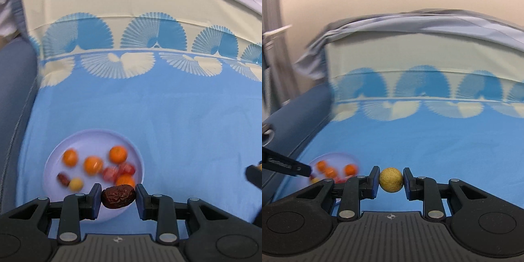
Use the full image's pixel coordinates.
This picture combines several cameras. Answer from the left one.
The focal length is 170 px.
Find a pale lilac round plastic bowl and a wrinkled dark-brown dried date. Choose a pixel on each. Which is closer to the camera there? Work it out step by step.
Pale lilac round plastic bowl: at (51, 162), depth: about 33.9 cm
Wrinkled dark-brown dried date: at (118, 196), depth: about 13.0 cm
Comparison: 13.0 < 33.9
Closer to the camera: wrinkled dark-brown dried date
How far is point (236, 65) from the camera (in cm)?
56.9
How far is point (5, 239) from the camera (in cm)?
4.9
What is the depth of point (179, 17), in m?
0.488
